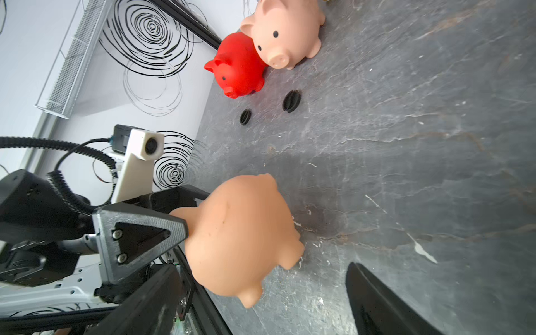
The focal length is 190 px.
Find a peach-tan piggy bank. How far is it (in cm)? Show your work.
Position in the image: (243, 239)
Edge pixels: (190, 267), (292, 218)
Apparent span = √((292 - 190)² + (267 - 218)²) = 113 px
Physical span ≈ 10.0 cm
Distance from the camera = focal length · physical span / apparent span = 190 · 10.0 / 113 = 16.8 cm
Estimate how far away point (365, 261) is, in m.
0.170
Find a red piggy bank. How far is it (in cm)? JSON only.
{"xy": [237, 65], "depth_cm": 36.4}
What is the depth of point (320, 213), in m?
0.220
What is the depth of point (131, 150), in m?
0.208
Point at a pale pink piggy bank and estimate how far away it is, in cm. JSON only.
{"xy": [283, 24], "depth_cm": 25.5}
